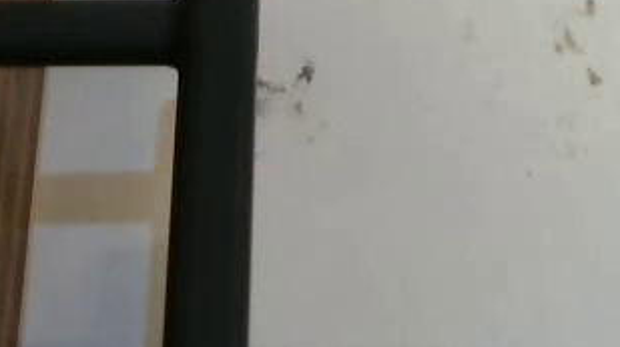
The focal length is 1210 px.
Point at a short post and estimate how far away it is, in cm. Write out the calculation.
Pixel: (69, 31)
Edges: (78, 1), (78, 65)
Apparent size = 65 - 1 = 64 px
True size ≈ 1.2 cm
Depth = focal length · true size / apparent size = 1210 · 1.2 / 64 = 22.7 cm
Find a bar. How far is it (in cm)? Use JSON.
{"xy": [207, 251], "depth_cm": 20.8}
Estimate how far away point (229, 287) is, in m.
0.207
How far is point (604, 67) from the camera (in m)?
0.291
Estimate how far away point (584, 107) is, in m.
0.288
